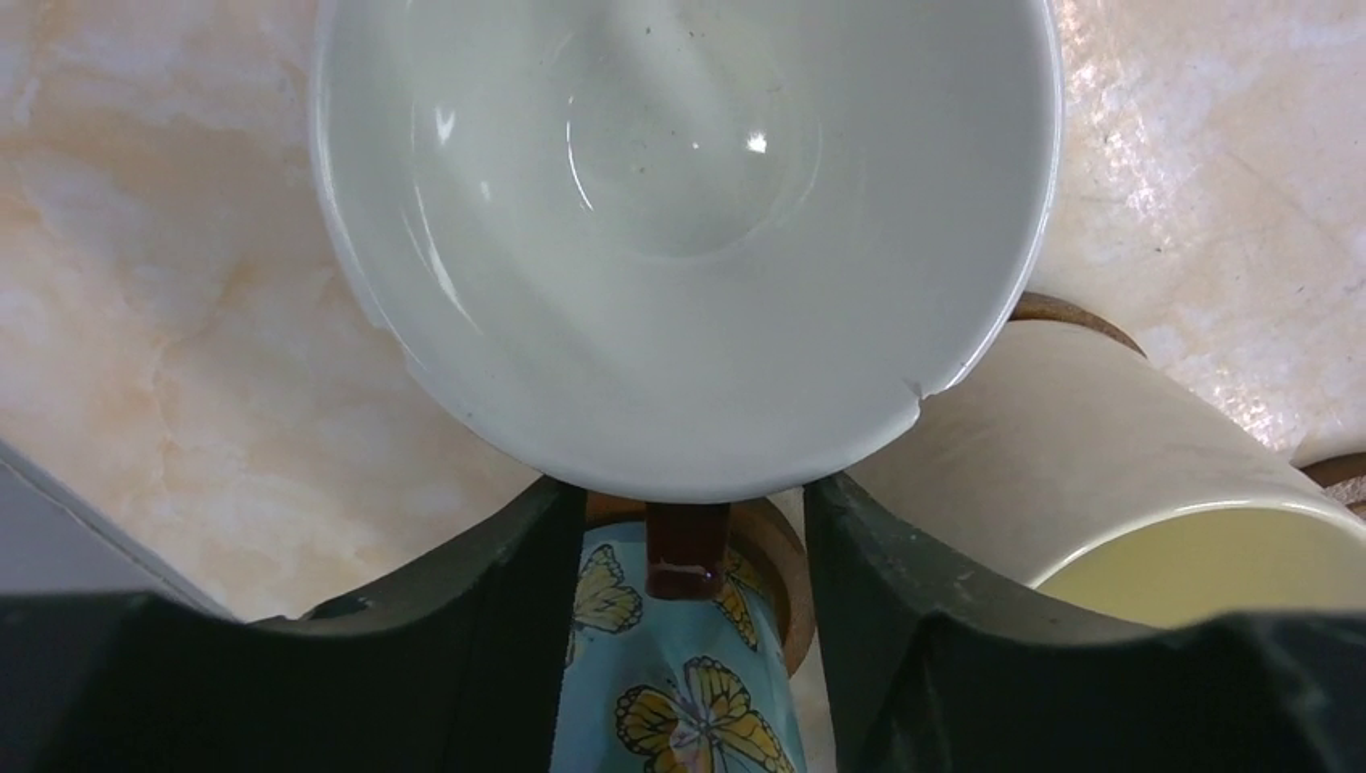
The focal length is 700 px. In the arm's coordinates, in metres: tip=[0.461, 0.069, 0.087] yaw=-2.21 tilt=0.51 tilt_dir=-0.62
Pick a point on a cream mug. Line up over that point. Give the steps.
Cream mug: at (1068, 467)
Going straight down, the gripper lands at: (694, 476)
Gap right in the image ≈ 0.074 m
Gap up in the image ≈ 0.008 m
Image right, in the arm's axes = (cos(yaw), sin(yaw)) = (cos(-2.21), sin(-2.21)) = (-0.597, -0.803)
Image up, in the arm's axes = (-sin(yaw), cos(yaw)) = (0.803, -0.597)
Move = gap right × image right + gap up × image up = 0.074 × (-0.597, -0.803) + 0.008 × (0.803, -0.597) = (-0.038, -0.064) m
Goal = tip + move = (0.461, 0.069) + (-0.038, -0.064) = (0.423, 0.005) m
Distance to move = √((-0.038)² + (-0.064)²) = 0.074 m
Lined up before the move (within 0.02 m)? 0.074 ≥ 0.02, so no
